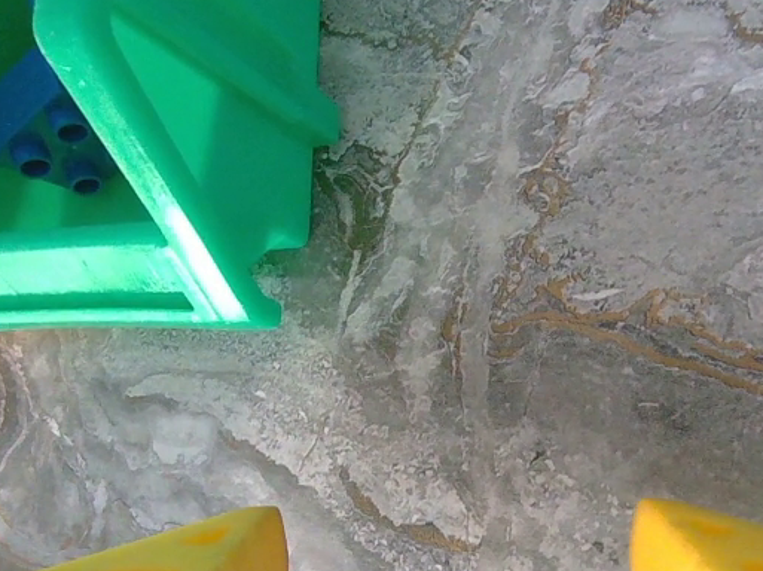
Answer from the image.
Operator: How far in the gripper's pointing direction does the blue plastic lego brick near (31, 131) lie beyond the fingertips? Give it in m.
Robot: roughly 0.097 meters
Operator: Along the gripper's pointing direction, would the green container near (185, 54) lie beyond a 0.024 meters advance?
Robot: yes
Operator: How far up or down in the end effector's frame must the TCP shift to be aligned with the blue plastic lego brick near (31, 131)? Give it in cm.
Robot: up: 4.9 centimeters
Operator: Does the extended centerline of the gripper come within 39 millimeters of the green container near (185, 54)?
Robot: no
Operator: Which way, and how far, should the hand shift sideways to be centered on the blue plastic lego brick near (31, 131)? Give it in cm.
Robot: left: 11.7 centimeters
